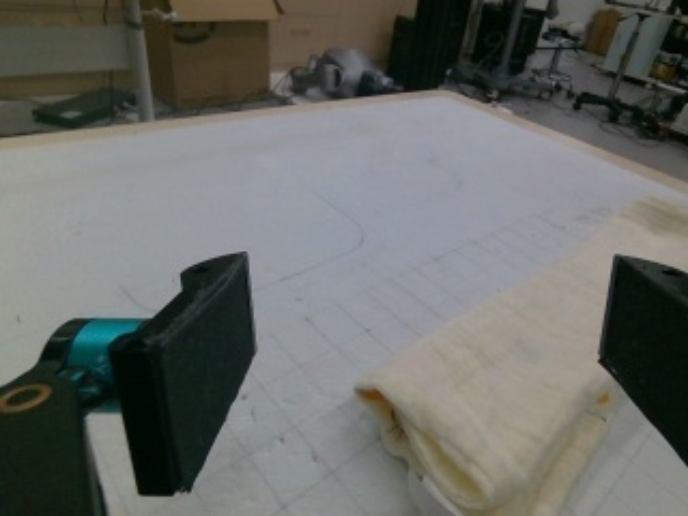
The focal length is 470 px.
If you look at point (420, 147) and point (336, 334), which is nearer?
point (336, 334)

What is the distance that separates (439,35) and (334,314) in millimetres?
1421

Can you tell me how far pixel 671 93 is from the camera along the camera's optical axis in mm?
3295

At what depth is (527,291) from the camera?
0.786 feet

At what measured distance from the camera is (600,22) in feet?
12.402

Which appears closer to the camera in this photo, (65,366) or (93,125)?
(65,366)

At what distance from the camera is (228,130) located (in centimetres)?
43.2

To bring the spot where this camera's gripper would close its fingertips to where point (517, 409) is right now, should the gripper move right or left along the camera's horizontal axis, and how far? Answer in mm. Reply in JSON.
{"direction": "right", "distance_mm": 49}

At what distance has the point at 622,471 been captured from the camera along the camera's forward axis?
177 mm

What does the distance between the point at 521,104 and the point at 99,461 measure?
3.651m

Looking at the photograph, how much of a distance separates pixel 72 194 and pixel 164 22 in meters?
2.117

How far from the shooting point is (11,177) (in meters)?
0.322

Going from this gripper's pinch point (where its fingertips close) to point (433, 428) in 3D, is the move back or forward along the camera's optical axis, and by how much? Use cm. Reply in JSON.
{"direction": "forward", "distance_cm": 4.7}

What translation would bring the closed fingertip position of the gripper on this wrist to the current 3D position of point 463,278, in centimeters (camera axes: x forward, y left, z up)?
(16.4, -5.3, -0.5)

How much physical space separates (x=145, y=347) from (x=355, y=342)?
0.544ft

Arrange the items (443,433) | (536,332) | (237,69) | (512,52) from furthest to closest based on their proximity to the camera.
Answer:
1. (512,52)
2. (237,69)
3. (536,332)
4. (443,433)

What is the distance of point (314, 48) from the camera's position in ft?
9.954

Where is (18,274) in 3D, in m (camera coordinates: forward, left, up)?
(0.245, 0.161, -0.008)

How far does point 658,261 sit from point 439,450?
8.92 inches

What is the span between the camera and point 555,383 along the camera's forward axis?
0.187 metres

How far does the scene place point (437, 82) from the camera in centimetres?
152.8

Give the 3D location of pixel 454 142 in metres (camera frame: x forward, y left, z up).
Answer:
(0.472, -0.114, 0.118)

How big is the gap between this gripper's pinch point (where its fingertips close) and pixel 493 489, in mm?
77

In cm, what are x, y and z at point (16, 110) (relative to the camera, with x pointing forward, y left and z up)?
(214.3, 141.9, 64.1)

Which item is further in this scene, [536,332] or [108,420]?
[536,332]

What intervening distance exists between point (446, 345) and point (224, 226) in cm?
16.5

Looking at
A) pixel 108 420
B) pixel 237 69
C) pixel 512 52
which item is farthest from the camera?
pixel 512 52
